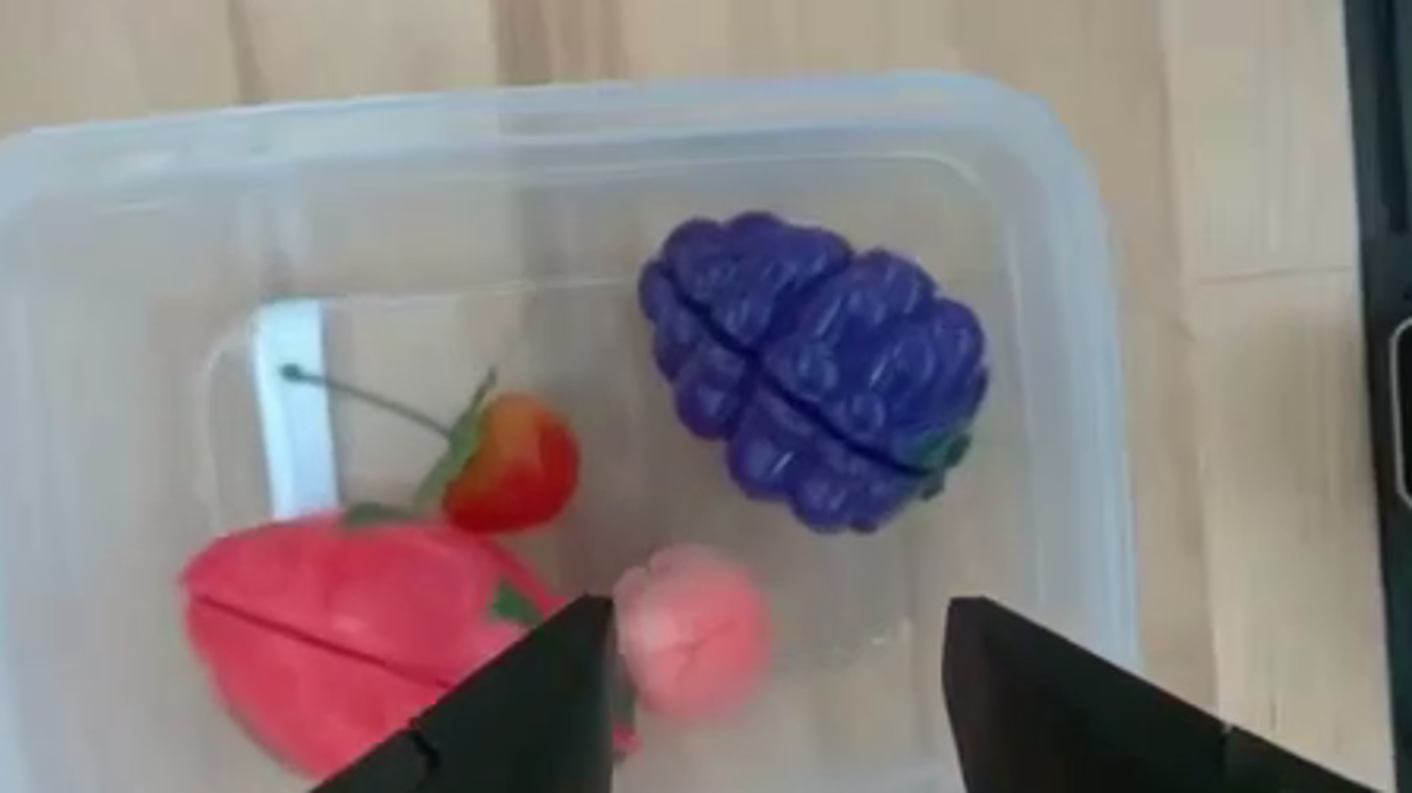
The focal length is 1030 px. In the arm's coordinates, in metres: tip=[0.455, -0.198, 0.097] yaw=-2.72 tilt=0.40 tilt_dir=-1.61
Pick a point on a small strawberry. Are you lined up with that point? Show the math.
Small strawberry: pixel (506, 466)
Where the gripper would land: (688, 589)
Error right in the picture ~ -0.030 m
Error up in the picture ~ 0.021 m
Picture right, in the arm's axes = (cos(yaw), sin(yaw)) = (cos(-2.72), sin(-2.72)) = (-0.912, -0.409)
Picture up, in the arm's axes = (-sin(yaw), cos(yaw)) = (0.409, -0.912)
Move = error right * picture right + error up * picture up = -0.030 * (-0.912, -0.409) + 0.021 * (0.409, -0.912) = (0.036, -0.007) m
Target = tip + move = (0.455, -0.198) + (0.036, -0.007) = (0.491, -0.205) m
Length of the move = sqrt(0.036**2 + (-0.007)**2) = 0.037 m
Lined up (within 0.02 m)? 0.037 >= 0.02, so no
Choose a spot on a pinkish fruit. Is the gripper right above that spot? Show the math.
Pinkish fruit: pixel (696, 630)
Where the gripper would land: (688, 589)
Error right in the picture ~ 0.001 m
Error up in the picture ~ -0.007 m
Picture right, in the arm's axes = (cos(yaw), sin(yaw)) = (cos(-2.72), sin(-2.72)) = (-0.912, -0.409)
Picture up, in the arm's axes = (-sin(yaw), cos(yaw)) = (0.409, -0.912)
Move = error right * picture right + error up * picture up = 0.001 * (-0.912, -0.409) + (-0.007) * (0.409, -0.912) = (-0.004, 0.006) m
Target = tip + move = (0.455, -0.198) + (-0.004, 0.006) = (0.451, -0.192) m
Length of the move = sqrt((-0.004)**2 + 0.006**2) = 0.007 m
Lined up (within 0.02 m)? 0.007 < 0.02, so yes
